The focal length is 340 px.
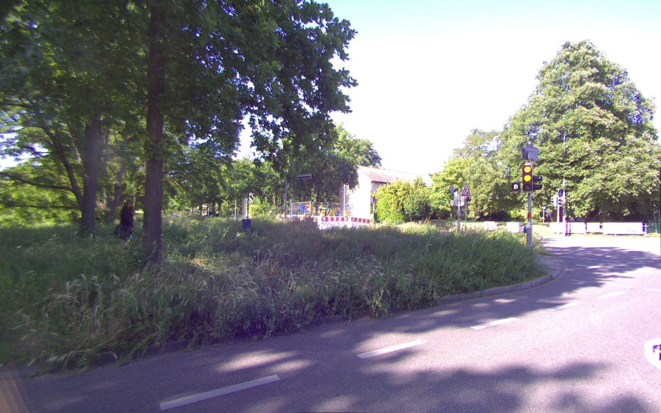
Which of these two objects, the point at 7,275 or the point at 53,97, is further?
the point at 53,97

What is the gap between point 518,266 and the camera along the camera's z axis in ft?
27.9

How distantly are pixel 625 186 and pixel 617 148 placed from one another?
521cm

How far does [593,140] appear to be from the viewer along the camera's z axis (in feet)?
88.6

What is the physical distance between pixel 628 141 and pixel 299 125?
97.8ft

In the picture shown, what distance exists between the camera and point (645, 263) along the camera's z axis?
10.5 meters

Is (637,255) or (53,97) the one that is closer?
(53,97)

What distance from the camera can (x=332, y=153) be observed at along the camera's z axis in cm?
3218

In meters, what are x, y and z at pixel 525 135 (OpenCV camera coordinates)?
(17.01, -6.29, 29.97)

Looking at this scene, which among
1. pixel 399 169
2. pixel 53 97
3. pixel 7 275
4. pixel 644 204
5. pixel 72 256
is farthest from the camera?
pixel 399 169

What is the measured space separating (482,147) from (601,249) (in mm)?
41594

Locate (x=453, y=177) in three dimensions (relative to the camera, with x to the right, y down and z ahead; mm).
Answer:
(14305, -3624, 40226)

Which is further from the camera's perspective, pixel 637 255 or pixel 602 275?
pixel 637 255

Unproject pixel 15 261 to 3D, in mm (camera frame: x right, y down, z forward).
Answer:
(-4411, 701, 4711)

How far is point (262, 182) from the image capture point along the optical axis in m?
40.3

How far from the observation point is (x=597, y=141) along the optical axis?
26932mm

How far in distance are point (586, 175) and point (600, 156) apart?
1625mm

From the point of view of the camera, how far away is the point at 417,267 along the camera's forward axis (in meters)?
6.52

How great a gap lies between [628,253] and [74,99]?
62.7ft

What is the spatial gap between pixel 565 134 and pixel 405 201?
21.4m

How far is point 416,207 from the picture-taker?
45792mm

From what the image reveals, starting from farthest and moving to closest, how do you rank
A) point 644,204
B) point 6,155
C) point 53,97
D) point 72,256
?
point 644,204 → point 6,155 → point 53,97 → point 72,256

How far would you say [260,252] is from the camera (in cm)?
705
